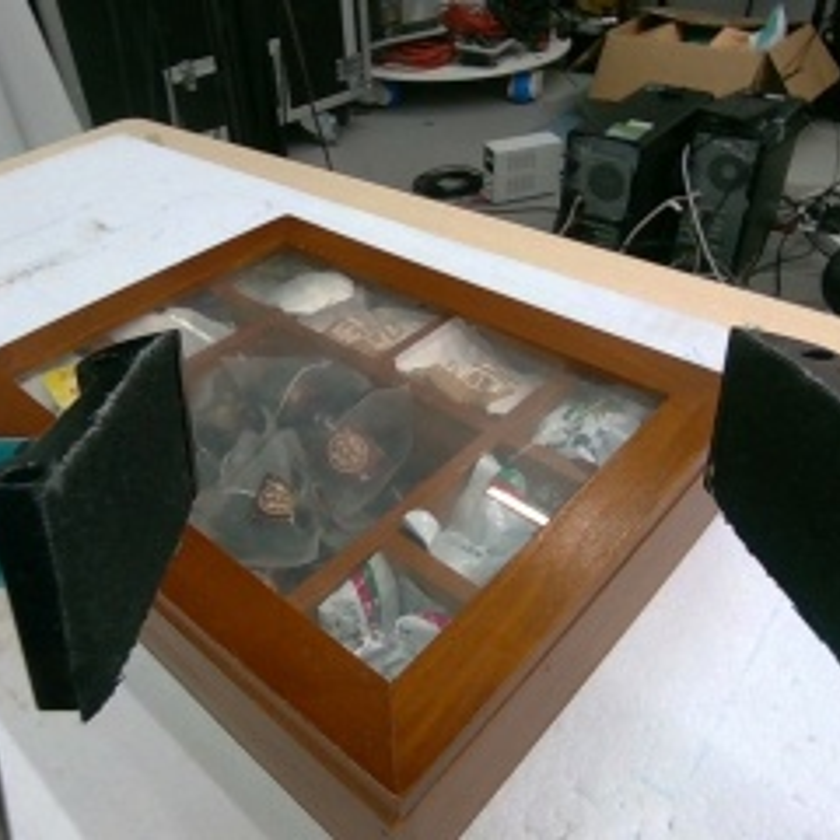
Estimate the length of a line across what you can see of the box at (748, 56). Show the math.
True size ~ 65.6 cm
Edge pixels: (603, 56), (831, 56)
Size in the image = 831 - 603 = 228 px
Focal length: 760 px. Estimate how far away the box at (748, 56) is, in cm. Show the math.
Distance = focal length * true size / size in the image = 760 * 65.6 / 228 = 218.7 cm
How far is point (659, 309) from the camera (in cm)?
44.4
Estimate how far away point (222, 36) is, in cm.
139.4
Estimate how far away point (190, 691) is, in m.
0.253
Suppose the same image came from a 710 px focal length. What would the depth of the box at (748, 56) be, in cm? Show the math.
Distance = focal length * true size / size in the image = 710 * 65.6 / 228 = 204.3 cm
